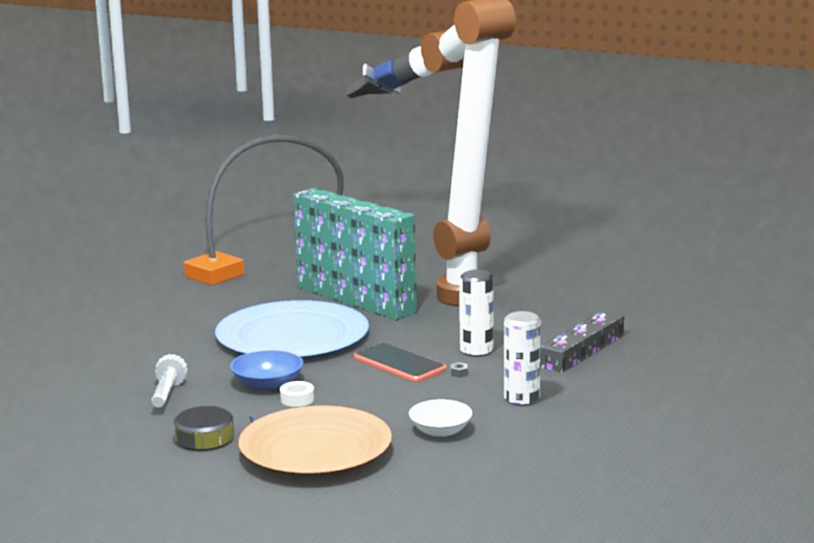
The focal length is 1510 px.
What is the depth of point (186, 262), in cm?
282.0
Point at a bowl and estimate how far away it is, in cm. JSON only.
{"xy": [266, 368], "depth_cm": 238.9}
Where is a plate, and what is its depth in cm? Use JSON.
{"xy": [292, 327], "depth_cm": 256.7}
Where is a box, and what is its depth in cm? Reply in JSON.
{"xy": [581, 341], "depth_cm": 240.2}
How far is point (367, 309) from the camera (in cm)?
264.3
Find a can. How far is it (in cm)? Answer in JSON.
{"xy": [476, 312], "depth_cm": 241.3}
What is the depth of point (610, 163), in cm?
353.6
